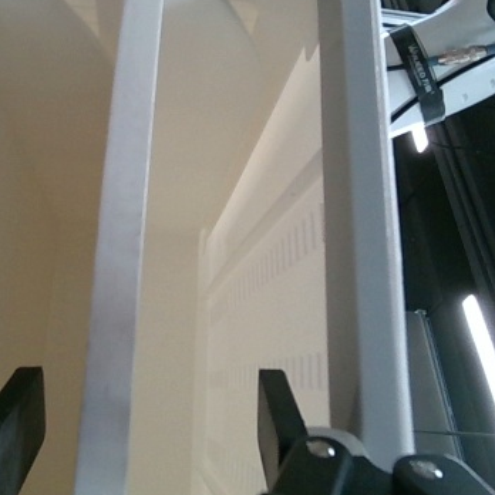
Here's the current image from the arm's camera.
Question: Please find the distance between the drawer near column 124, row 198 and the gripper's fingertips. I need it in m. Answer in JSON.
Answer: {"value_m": 0.066}

